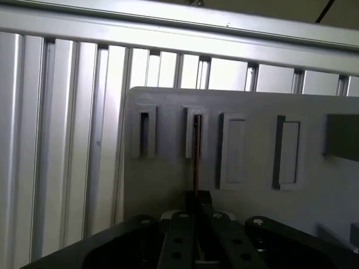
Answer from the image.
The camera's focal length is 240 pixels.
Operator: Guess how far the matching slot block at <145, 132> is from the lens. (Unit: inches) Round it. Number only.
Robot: 7
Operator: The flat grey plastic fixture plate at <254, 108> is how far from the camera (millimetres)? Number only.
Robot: 181
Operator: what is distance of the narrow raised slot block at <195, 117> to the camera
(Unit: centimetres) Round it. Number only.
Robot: 17
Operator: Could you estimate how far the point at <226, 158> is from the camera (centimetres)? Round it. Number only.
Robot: 18
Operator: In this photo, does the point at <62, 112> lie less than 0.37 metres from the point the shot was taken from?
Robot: Yes
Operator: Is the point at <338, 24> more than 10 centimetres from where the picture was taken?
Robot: Yes
